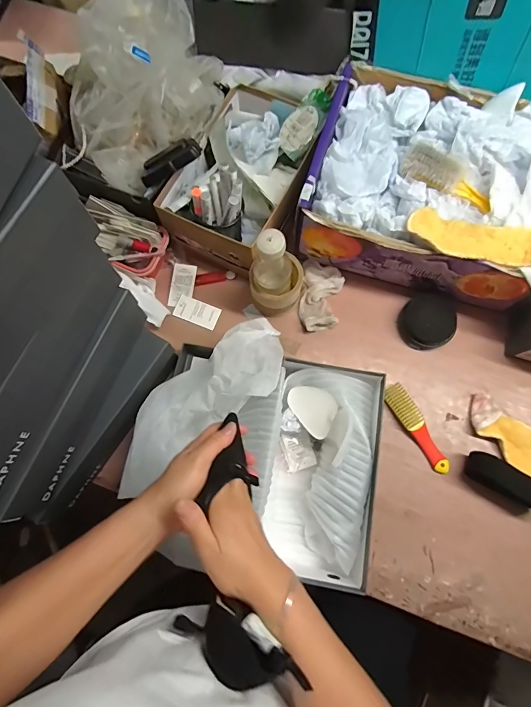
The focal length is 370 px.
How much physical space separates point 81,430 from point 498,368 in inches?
26.62

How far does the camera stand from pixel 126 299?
19.38 inches

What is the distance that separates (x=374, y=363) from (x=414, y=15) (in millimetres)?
530

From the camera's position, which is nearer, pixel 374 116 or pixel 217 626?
pixel 217 626

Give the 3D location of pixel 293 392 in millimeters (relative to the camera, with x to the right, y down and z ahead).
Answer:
(44, 61, 575)

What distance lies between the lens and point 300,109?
0.659 meters

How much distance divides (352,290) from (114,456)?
0.502 m

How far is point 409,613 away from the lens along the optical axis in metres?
0.562

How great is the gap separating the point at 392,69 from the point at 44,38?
35.07 inches

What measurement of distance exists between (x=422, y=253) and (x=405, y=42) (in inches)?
13.64

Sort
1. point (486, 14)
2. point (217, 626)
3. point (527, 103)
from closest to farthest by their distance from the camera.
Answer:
1. point (217, 626)
2. point (486, 14)
3. point (527, 103)

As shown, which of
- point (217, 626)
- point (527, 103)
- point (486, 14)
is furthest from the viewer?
point (527, 103)

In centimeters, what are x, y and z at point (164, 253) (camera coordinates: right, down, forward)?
(-18.1, -17.9, 66.9)

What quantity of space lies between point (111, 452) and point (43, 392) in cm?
22.2

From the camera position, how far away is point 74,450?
1.666ft

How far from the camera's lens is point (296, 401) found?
0.573m

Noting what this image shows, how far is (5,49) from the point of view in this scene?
891 mm

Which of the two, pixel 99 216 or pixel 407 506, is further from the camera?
pixel 99 216

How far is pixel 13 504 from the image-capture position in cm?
42.2

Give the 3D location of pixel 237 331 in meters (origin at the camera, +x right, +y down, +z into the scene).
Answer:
(-0.043, -0.033, 0.567)

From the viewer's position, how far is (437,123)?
0.622 m

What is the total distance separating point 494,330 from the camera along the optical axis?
67.1cm

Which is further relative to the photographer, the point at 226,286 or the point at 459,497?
the point at 226,286
